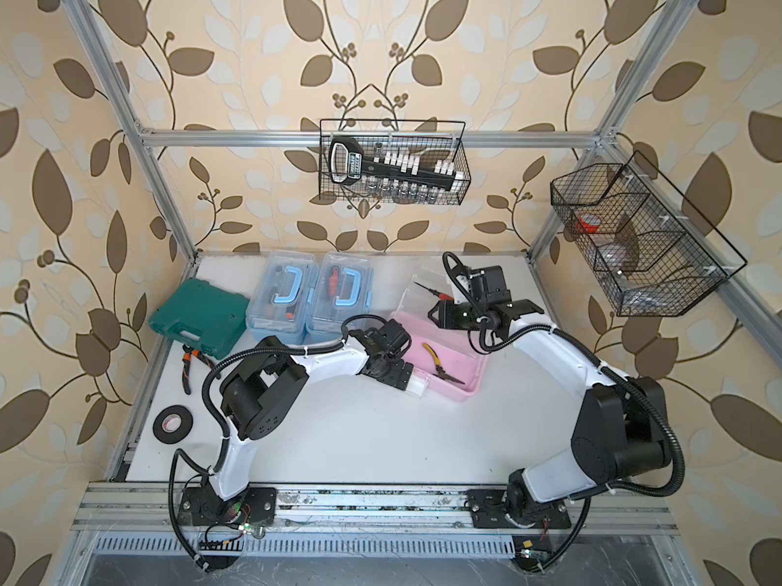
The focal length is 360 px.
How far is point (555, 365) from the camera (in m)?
0.533
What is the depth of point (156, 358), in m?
1.037
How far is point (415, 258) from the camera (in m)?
1.220
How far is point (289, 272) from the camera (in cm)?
102.4
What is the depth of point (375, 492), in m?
0.783
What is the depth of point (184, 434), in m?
0.847
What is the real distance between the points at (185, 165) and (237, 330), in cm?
49.0
